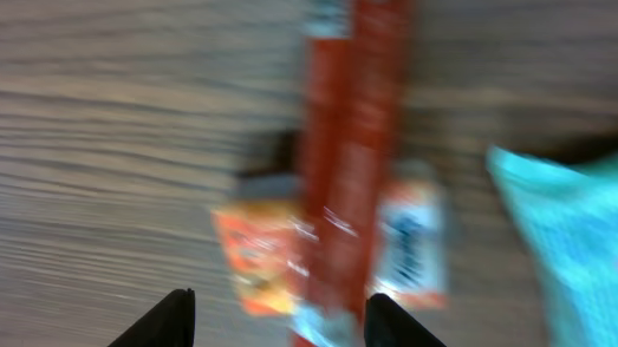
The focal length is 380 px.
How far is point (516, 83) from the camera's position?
12.5 cm

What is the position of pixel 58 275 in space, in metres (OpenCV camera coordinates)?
(-0.133, 0.054, 0.193)

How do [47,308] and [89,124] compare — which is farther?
[47,308]

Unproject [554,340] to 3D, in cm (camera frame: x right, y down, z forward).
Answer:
(10.6, 7.2, 17.3)

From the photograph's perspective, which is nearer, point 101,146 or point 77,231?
point 101,146

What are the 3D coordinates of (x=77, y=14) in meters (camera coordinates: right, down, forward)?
(-0.082, -0.056, 0.129)

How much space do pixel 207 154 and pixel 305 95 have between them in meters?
0.046

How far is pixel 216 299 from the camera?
18.6 centimetres

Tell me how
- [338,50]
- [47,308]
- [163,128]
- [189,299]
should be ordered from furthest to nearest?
[47,308], [163,128], [338,50], [189,299]

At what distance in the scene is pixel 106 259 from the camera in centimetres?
18.3

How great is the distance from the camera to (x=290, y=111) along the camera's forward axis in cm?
13.7

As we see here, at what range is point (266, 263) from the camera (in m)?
0.142

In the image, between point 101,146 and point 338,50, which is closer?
point 338,50

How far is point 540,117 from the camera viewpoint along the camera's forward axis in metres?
0.129

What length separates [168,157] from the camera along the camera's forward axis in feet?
0.499

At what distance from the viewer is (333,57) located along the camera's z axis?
0.125 meters

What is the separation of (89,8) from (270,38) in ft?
0.213

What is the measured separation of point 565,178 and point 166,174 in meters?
0.145

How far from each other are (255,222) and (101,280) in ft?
0.363

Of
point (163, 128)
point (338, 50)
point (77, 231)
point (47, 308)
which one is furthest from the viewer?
point (47, 308)

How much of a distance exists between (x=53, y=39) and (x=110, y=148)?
45 millimetres

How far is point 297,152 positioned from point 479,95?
0.064 meters

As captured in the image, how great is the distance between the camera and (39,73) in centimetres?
14.1
